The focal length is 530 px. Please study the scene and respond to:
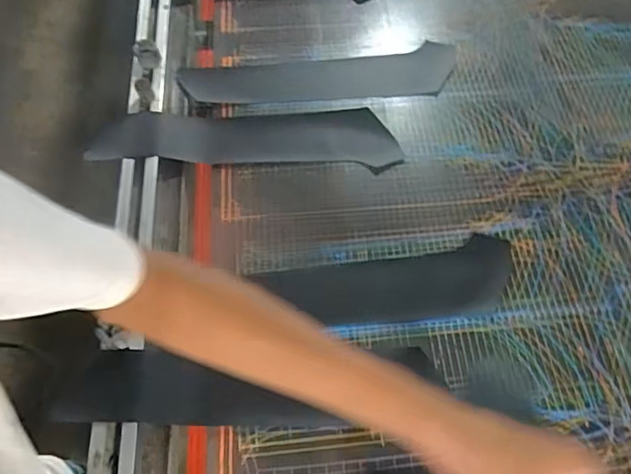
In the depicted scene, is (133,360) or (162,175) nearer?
(133,360)

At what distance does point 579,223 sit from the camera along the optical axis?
76.6cm

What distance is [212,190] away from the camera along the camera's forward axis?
2.552 feet

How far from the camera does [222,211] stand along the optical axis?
30.08 inches

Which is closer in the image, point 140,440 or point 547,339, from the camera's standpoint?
point 140,440

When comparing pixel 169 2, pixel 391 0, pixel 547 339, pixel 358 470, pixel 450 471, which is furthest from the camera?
pixel 391 0

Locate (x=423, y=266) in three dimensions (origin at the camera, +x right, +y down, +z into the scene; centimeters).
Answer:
(15.0, 4.1, 72.6)

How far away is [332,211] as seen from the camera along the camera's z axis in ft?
2.488

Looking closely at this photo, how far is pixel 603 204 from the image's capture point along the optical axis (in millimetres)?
785

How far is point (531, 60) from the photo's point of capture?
3.100ft

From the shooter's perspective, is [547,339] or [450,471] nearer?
[450,471]

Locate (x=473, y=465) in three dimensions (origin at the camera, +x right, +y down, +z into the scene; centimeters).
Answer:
(9.9, 14.2, 32.5)

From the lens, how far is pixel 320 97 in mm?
860

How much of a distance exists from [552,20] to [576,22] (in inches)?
1.77

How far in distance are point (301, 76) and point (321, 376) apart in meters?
0.637

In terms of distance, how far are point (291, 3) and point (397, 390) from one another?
838 mm

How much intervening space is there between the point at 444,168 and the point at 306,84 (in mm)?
265

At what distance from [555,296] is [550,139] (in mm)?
289

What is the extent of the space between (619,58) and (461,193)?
468 mm

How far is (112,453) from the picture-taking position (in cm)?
60.6

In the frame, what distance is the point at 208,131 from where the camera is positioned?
808 millimetres

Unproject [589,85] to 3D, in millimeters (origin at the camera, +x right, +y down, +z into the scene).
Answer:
(492, -271, 926)

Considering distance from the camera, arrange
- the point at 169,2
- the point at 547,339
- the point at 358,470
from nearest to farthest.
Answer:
the point at 358,470 < the point at 547,339 < the point at 169,2
